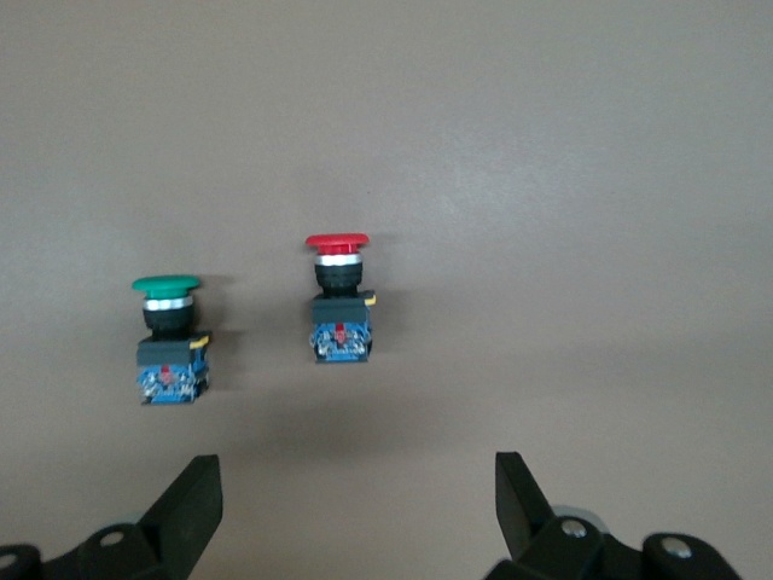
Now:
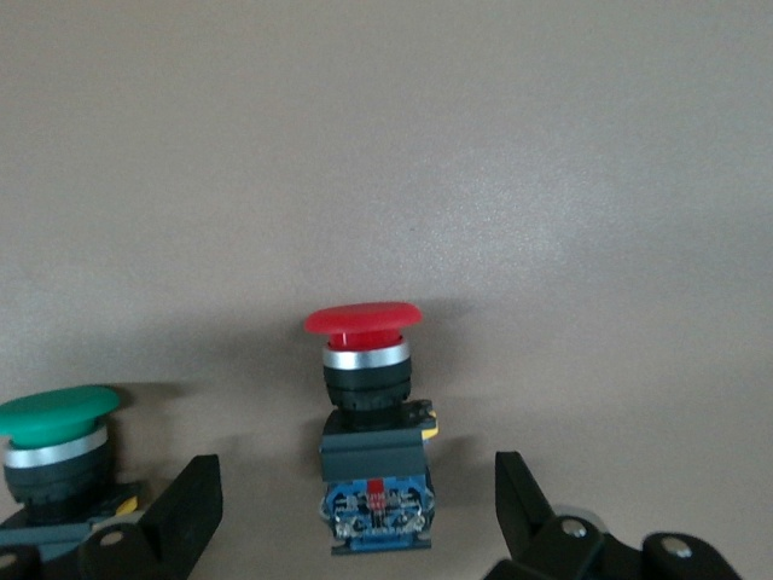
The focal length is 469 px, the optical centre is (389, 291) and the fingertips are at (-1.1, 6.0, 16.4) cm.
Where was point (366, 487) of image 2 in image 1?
[335, 327]
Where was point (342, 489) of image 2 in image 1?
[322, 328]
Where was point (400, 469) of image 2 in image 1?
[353, 319]
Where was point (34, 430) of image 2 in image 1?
[159, 289]
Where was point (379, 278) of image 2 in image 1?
[349, 219]
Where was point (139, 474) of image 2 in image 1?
[207, 326]
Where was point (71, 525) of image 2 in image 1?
[178, 342]
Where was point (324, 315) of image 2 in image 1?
[314, 238]
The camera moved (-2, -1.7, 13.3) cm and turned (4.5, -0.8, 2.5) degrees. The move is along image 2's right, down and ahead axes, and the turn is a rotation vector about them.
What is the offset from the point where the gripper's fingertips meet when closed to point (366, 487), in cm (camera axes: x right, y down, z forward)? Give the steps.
Match in image 1: (335, 327)
Lens distortion: small
With the camera's turn undone = (335, 327) rotated by (-4.5, 0.8, -2.5) degrees = (344, 366)
Disparity in y = 366 - 487 = -121 px
Pixels from centre = 366 - 291 = 75 px
Depth = (focal length * move down - pixels from centre * move ahead) / disparity = (469 * (-1.7) - 75 * 13.3) / (-121) = (-797.3 - 997.5) / (-121) = -1794.8 / (-121) = 14.8 cm
Right of the camera = (x - centre x) * depth / focal length = (366 - 389) * 14.8 / 469 = -0.7 cm
Down from the camera = (y - centre y) * depth / focal length = (487 - 291) * 14.8 / 469 = 6.2 cm
Offset = (right, down, depth) - fingertips = (-0.7, 6.2, 14.8) - (-1.1, 6.0, 16.4) = (0.4, 0.2, -1.6) cm
Is that point where the fingertips would close? yes
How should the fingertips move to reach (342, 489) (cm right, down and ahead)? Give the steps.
Match in image 1: (322, 328)
Lens distortion: small
With the camera's turn undone = (322, 328) rotated by (-4.5, 0.8, -2.5) degrees = (331, 368)
Disparity in y = 368 - 489 = -121 px
Pixels from centre = 368 - 291 = 77 px
Depth = (focal length * move down - pixels from centre * move ahead) / disparity = (469 * (-1.7) - 77 * 13.3) / (-121) = (-797.3 - 1024.1) / (-121) = -1821.4 / (-121) = 15.1 cm
Right of the camera = (x - centre x) * depth / focal length = (342 - 389) * 15.1 / 469 = -1.5 cm
Down from the camera = (y - centre y) * depth / focal length = (489 - 291) * 15.1 / 469 = 6.4 cm
Offset = (right, down, depth) - fingertips = (-1.5, 6.4, 15.1) - (-1.1, 6.0, 16.4) = (-0.4, 0.4, -1.3) cm
Is that point where the fingertips would close? yes
